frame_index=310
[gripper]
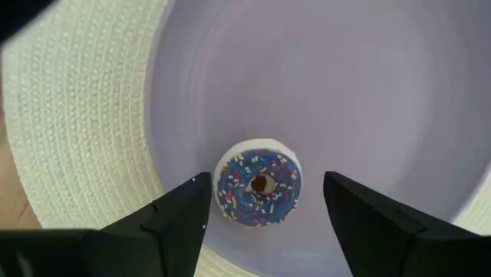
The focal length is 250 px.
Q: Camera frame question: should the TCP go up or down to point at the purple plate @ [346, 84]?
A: up
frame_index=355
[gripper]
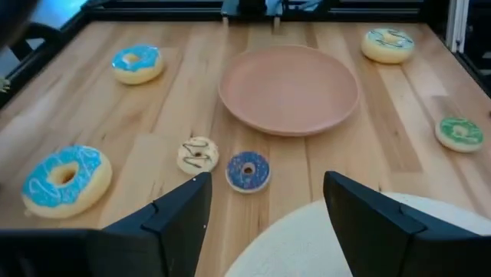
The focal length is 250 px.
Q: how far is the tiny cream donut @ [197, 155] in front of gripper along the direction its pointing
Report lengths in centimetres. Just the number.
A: 16.1
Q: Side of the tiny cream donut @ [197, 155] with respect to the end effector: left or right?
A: left
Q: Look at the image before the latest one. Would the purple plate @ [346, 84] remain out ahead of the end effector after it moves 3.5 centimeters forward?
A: Yes.
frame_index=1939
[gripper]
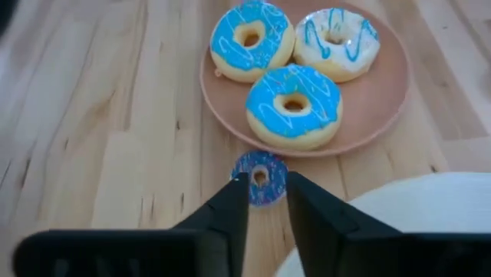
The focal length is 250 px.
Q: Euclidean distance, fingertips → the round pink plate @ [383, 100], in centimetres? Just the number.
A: 18.2
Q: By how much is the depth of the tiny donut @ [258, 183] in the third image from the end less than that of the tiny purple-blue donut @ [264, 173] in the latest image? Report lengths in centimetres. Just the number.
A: 7.2
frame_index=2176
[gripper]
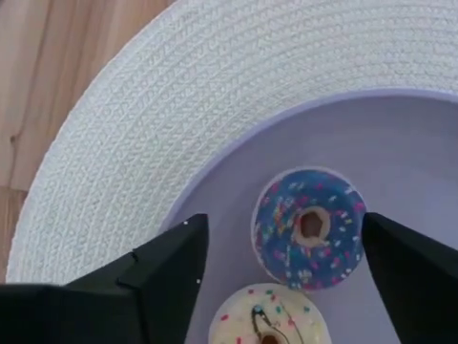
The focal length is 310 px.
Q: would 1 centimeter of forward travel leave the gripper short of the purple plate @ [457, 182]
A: Yes.
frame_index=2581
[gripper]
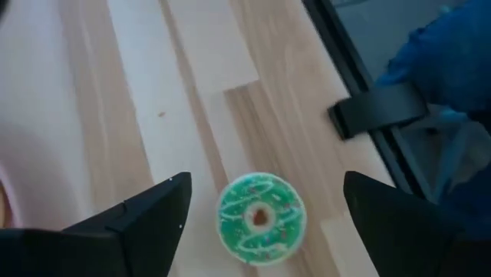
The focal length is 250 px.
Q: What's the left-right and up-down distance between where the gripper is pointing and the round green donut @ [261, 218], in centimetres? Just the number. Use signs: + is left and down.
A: [0.3, 2.6]
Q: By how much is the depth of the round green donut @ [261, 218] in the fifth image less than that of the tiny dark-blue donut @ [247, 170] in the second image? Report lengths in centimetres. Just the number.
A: 14.3
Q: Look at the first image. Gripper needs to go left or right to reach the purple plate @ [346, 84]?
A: right
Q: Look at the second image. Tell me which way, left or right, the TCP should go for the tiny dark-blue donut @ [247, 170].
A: left
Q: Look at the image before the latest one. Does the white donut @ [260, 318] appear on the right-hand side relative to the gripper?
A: No.
